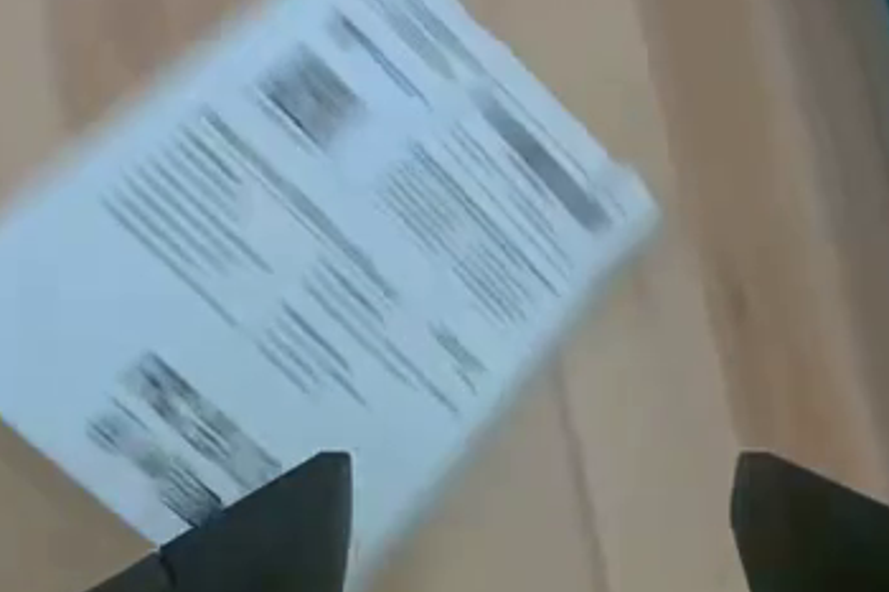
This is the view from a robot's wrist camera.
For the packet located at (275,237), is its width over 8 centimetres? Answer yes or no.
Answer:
yes
